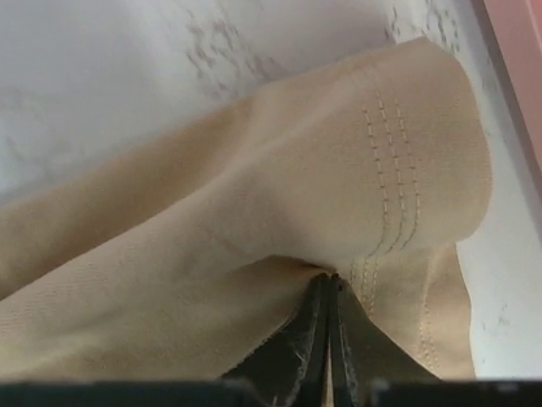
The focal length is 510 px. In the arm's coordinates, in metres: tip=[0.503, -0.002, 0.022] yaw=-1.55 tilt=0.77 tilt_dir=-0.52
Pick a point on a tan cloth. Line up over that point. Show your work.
Tan cloth: at (161, 263)
Where the gripper would land: (318, 284)
Error right in the image ≈ -0.048 m
Error up in the image ≈ 0.018 m
Image right, in the arm's axes = (cos(yaw), sin(yaw)) = (cos(-1.55), sin(-1.55)) = (0.021, -1.000)
Image up, in the arm's axes = (-sin(yaw), cos(yaw)) = (1.000, 0.021)
Move = error right · image right + error up · image up = -0.048 · (0.021, -1.000) + 0.018 · (1.000, 0.021) = (0.017, 0.048) m
Target = tip + move = (0.503, -0.002) + (0.017, 0.048) = (0.520, 0.046) m
Length of the move = √(0.017² + 0.048²) = 0.051 m
Lined up already (within 0.02 m)? 0.051 ≥ 0.02, so no
